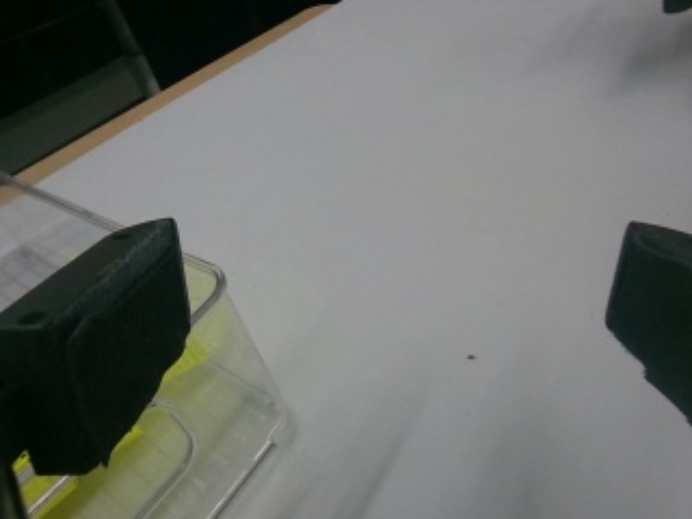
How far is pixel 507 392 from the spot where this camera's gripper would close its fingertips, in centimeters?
8.9

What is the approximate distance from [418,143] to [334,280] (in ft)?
0.436

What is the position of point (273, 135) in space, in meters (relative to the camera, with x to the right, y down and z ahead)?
(-0.057, -0.098, 0.374)

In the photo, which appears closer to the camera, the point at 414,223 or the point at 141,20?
the point at 414,223

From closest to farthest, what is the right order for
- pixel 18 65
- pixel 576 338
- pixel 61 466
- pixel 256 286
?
1. pixel 61 466
2. pixel 576 338
3. pixel 256 286
4. pixel 18 65

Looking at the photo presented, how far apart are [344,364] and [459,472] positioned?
6.3cm

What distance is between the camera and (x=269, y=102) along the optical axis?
42.6 cm

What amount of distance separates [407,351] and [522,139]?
0.576 ft

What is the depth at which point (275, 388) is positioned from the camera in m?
0.177

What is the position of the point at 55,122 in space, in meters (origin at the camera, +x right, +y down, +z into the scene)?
(-1.012, -0.479, 1.669)

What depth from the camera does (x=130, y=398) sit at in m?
0.076

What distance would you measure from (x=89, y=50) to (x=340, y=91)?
1.648 m

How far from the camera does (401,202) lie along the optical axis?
0.272 metres

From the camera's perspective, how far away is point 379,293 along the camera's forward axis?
222mm

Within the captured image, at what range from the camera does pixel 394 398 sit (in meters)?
0.179

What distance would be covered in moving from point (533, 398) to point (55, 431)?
15.1 centimetres

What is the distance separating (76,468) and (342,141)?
11.82 inches

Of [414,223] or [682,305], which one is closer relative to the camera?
[682,305]

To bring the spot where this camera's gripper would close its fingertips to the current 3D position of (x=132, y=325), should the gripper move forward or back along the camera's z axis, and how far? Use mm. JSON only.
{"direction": "back", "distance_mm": 35}

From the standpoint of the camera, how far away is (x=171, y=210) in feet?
1.047

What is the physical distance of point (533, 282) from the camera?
20.7cm

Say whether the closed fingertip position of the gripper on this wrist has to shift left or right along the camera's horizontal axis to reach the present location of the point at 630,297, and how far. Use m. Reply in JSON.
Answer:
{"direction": "right", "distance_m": 0.039}

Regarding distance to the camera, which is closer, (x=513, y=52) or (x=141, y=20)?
(x=513, y=52)

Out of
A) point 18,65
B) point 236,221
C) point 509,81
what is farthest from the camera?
point 18,65

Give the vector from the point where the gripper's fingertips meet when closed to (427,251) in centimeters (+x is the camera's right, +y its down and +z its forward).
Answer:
(2.6, -0.6, 12.5)

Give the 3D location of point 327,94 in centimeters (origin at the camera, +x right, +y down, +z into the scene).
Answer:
(-1.6, -14.5, 41.3)

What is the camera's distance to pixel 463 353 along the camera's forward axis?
0.188 meters
